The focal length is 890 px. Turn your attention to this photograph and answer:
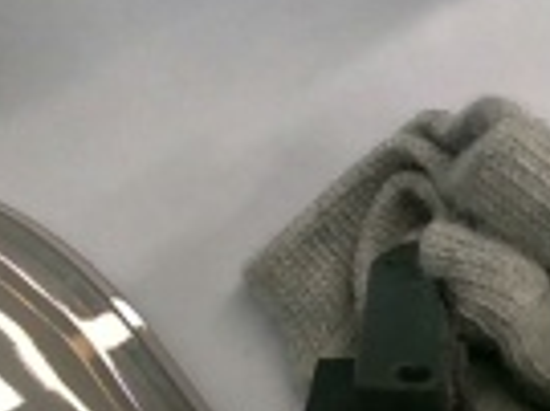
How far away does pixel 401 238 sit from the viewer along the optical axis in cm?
9.7

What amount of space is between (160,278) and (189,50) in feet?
0.119

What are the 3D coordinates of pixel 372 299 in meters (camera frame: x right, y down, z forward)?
(0.010, 0.009, 0.086)

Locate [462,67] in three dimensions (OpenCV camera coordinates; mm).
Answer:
(31, -23, 146)

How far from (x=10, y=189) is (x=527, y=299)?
70mm

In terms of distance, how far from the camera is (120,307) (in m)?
0.115

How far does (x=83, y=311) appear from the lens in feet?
0.369

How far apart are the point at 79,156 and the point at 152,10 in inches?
1.06

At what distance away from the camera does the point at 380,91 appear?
0.140 meters

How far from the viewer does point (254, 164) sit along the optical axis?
0.425ft

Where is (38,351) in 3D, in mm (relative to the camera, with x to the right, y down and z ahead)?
(-27, 17, 109)

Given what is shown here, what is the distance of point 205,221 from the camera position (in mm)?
124

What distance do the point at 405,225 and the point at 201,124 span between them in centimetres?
4.4

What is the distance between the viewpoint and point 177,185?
126mm

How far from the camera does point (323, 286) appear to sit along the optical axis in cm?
9.9

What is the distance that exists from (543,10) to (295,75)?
50mm

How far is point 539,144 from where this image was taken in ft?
0.281
